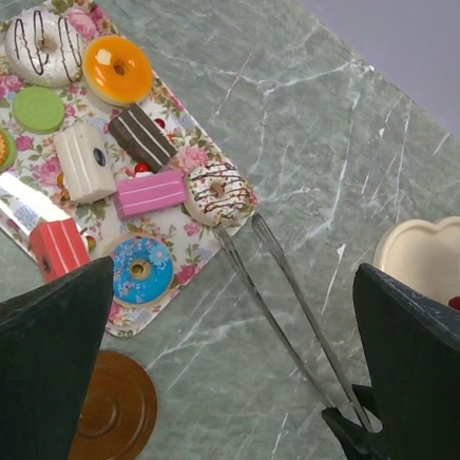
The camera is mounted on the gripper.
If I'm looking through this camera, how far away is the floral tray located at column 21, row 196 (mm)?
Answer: 373 millimetres
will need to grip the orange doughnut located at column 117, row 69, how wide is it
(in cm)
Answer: 6.7 centimetres
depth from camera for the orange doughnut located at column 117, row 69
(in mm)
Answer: 415 millimetres
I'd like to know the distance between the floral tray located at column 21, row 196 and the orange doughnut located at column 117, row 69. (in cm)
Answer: 15.7 centimetres
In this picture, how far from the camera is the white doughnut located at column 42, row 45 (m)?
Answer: 0.386 metres
